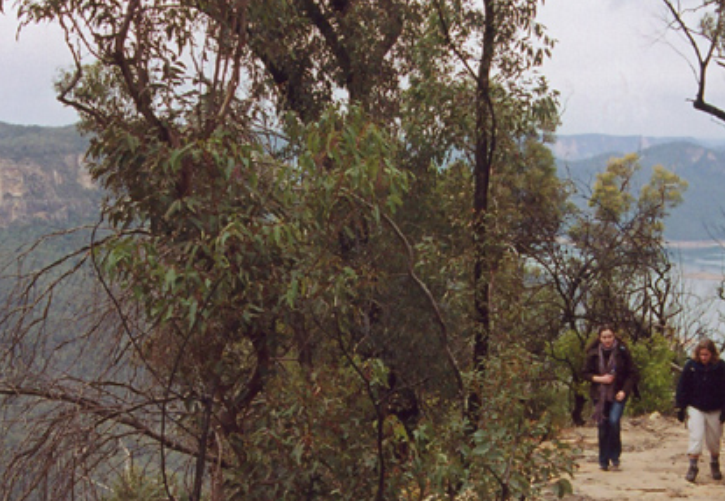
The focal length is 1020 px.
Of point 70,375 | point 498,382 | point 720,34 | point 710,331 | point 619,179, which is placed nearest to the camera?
point 498,382

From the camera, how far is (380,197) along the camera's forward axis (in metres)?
5.68

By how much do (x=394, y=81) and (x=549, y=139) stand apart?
12.8 m

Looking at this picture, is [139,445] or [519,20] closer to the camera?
[139,445]

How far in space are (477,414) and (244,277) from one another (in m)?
1.29

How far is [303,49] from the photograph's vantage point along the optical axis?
13571 mm

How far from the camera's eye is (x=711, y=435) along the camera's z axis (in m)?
10.3

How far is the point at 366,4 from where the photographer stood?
13842mm

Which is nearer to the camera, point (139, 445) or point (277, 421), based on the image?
point (277, 421)

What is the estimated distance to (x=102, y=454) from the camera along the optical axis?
630cm

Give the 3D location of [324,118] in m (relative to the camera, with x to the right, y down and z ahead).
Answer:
(-0.21, -0.71, 5.55)

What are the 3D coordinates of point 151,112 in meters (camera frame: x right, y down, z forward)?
(-1.22, -0.79, 5.87)

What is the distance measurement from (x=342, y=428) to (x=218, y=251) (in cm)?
117

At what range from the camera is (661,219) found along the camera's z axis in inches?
1051

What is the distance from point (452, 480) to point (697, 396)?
6044mm

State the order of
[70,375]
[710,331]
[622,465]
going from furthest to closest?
[710,331] → [622,465] → [70,375]

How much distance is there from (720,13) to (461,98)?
6.68 metres

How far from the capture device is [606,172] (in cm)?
3611

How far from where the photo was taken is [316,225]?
203 inches

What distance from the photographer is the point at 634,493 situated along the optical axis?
32.9 feet

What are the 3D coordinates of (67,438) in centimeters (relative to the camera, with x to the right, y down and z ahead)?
(-179, 114, 604)

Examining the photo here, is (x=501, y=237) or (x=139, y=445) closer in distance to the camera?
(x=139, y=445)

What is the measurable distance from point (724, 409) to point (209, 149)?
7153 millimetres
